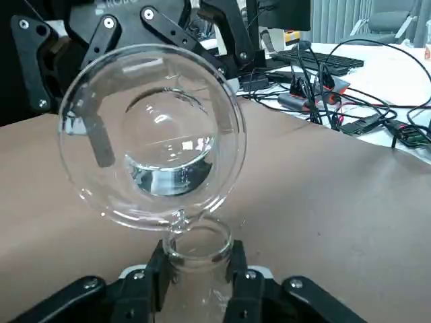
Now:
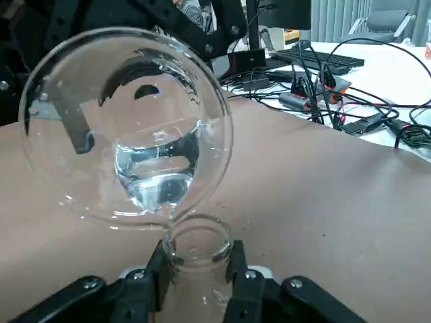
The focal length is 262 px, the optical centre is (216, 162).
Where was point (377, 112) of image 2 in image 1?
[375, 112]
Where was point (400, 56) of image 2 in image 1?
[399, 57]
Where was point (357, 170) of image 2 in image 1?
[354, 170]
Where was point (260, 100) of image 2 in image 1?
[260, 101]
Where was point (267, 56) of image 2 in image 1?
[267, 57]
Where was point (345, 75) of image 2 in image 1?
[344, 76]
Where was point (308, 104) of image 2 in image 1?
[306, 105]
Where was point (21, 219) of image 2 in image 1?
[21, 217]
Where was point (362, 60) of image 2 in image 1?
[362, 61]
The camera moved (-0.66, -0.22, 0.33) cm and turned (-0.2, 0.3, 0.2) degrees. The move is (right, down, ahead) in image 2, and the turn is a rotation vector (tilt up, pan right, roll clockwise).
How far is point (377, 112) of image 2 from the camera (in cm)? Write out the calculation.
Same point in image 1: (375, 112)
Lens distortion: small
Corrected for the turn = (375, 112) rotated by (0.2, -0.3, -0.2) degrees = (373, 111)
Parallax in x = 373 - 377 = -4 px, too small to triangulate
Estimated depth: about 56.0 cm
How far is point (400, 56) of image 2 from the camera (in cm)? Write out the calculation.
Same point in image 1: (399, 57)
Lens distortion: small
Corrected for the turn = (399, 57) rotated by (0.2, -0.3, -0.2) degrees = (397, 56)
Parallax in x = 397 - 400 = -3 px, too small to triangulate
Estimated depth: about 84.6 cm
